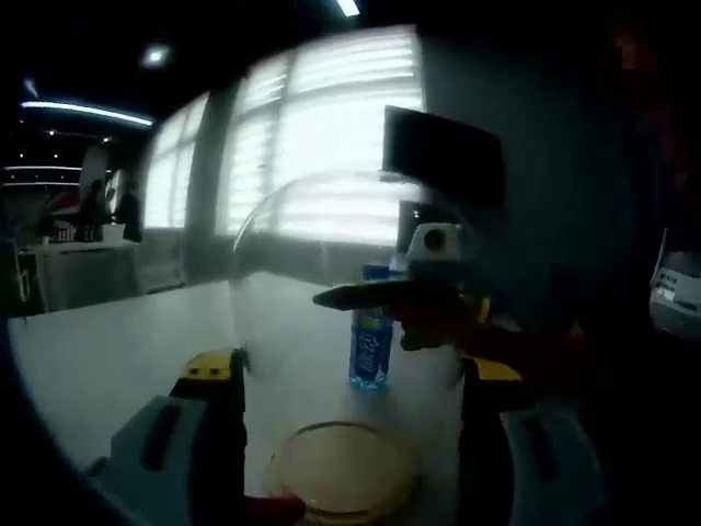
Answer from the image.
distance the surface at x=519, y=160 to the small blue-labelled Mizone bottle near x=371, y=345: 128.0 cm
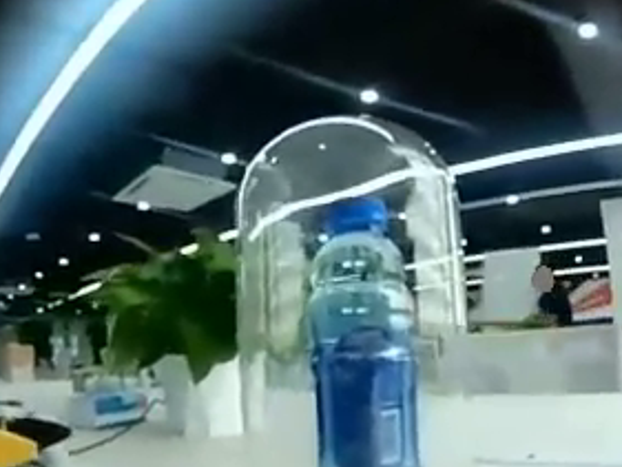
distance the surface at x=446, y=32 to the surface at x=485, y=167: 175.5 cm
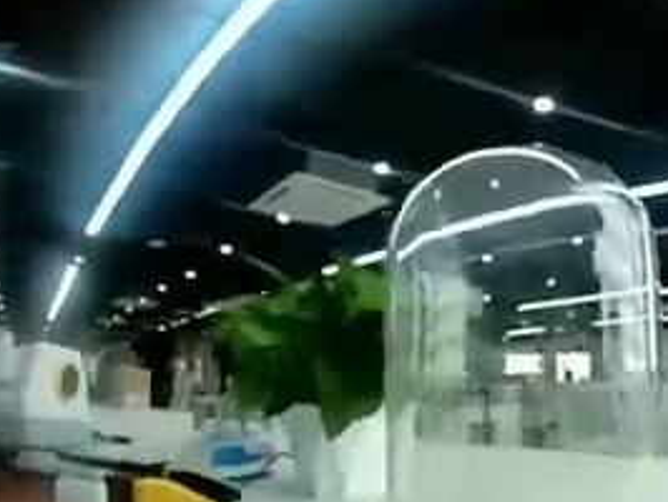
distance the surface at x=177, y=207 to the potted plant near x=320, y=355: 451.8 cm
